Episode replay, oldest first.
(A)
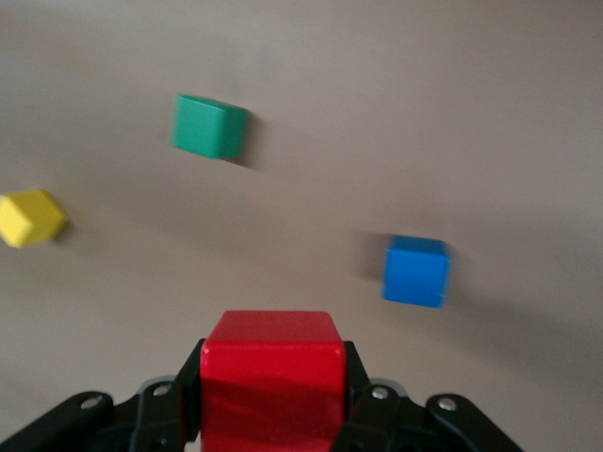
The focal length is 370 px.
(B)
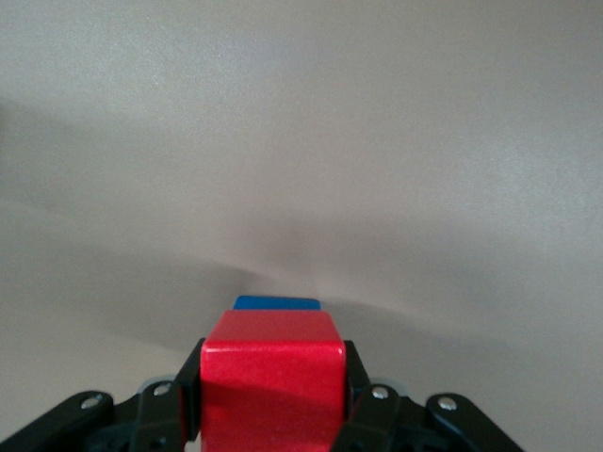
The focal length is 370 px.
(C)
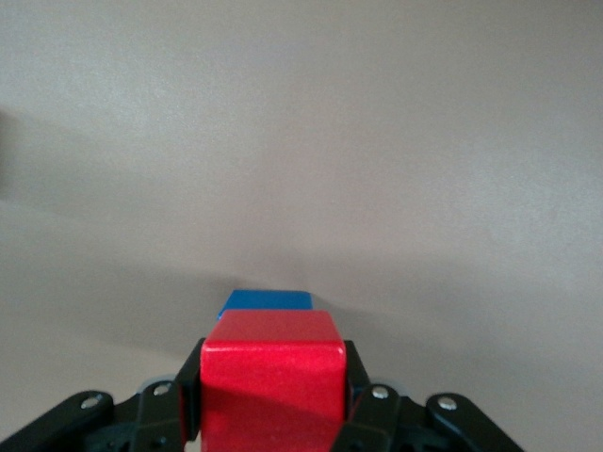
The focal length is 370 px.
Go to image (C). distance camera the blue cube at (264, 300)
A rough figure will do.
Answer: The blue cube at (264, 300) sits about 21 cm away.
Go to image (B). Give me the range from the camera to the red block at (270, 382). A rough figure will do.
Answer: I'd say 13 cm.
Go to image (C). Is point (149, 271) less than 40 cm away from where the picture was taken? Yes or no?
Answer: yes
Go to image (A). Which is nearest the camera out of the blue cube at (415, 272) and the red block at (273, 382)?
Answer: The red block, by the look of it.
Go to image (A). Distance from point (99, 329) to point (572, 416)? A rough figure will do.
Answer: Best guess: 57 cm.
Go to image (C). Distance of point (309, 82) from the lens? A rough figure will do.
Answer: Approximately 22 cm.
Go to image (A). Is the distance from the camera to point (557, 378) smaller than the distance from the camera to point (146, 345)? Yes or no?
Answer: yes
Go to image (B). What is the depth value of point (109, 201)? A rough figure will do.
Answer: Around 20 cm.
